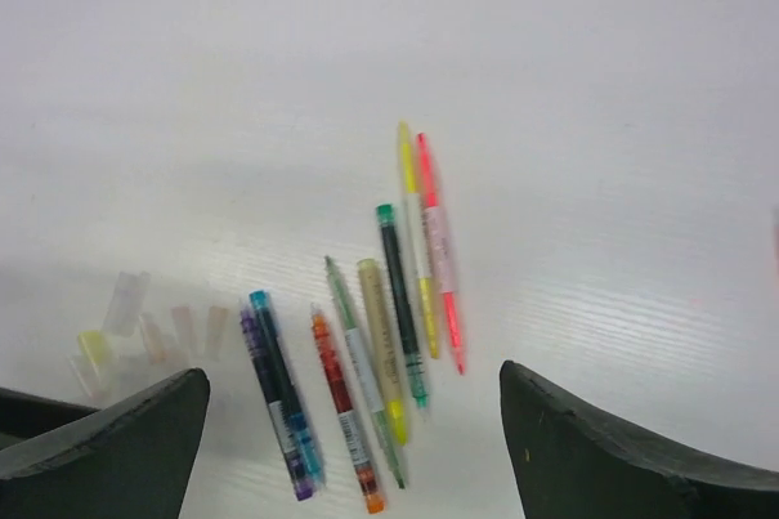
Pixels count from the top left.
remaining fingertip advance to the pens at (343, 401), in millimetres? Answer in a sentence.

The approach-axis offset between the TCP and the pens at (343, 401) is 63 millimetres.

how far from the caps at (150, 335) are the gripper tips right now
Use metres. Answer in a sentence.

The gap from the gripper tips to the caps at (150, 335) is around 0.211 metres.

